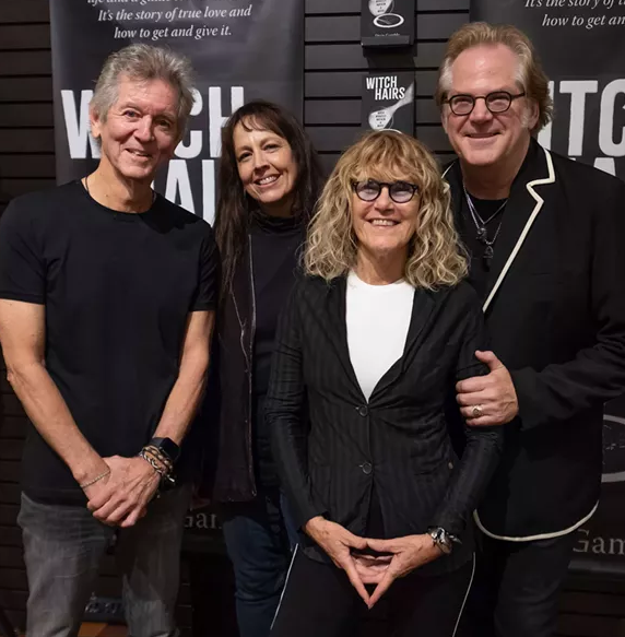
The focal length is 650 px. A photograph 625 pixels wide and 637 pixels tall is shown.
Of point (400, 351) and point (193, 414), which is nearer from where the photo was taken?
point (400, 351)

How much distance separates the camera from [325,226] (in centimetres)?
152

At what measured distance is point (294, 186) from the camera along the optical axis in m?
1.84

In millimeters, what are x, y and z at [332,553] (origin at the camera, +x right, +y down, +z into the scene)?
(44, 506, 1402)

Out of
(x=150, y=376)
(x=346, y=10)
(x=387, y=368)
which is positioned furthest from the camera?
(x=346, y=10)

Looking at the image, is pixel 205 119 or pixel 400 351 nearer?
pixel 400 351

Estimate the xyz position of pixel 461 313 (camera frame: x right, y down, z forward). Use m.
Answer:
(0.33, -0.01, 1.43)

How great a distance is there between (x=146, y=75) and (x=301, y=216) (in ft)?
1.78

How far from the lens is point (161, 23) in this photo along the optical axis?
7.82ft

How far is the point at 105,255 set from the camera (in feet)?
5.29

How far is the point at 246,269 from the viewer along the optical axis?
1828 mm

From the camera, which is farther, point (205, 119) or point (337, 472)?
point (205, 119)

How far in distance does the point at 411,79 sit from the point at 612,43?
2.21 feet

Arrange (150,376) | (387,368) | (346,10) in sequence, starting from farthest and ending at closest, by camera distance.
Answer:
(346,10), (150,376), (387,368)

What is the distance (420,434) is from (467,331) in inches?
9.8

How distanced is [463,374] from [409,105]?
124cm

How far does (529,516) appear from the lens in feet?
5.21

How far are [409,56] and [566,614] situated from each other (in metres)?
2.19

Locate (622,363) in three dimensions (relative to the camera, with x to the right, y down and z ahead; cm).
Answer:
(74, 11, 154)

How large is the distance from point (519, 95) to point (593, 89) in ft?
2.78

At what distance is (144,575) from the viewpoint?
1775 millimetres

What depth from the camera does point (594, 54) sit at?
85.4 inches

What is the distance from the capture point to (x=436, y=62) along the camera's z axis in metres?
2.31
